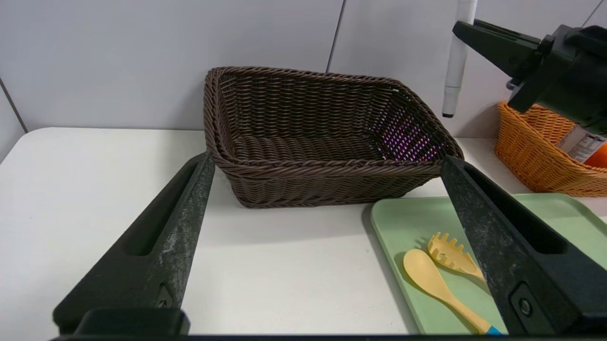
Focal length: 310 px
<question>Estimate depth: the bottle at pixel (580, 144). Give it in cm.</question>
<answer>From the viewpoint of this photo, the bottle at pixel (580, 144) is 50.5 cm away.</answer>
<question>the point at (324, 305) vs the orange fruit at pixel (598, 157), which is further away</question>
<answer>Of the point at (324, 305) and the orange fruit at pixel (598, 157), the one farther from the camera is the orange fruit at pixel (598, 157).</answer>
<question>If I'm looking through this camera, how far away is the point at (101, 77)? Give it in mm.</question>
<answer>Along the camera's viewing axis, the point at (101, 77) is 386 mm out.</answer>
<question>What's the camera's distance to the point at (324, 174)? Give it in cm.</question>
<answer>In this image, the depth of the point at (324, 174) is roughly 29.6 cm.</answer>
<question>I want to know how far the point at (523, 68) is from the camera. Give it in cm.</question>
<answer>The range from the camera to the point at (523, 68) is 23.7 cm.</answer>
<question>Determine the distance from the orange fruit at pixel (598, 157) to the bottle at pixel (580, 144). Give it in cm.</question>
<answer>The real-world distance between the orange fruit at pixel (598, 157) and the bottle at pixel (580, 144) is approximately 6.5 cm.</answer>
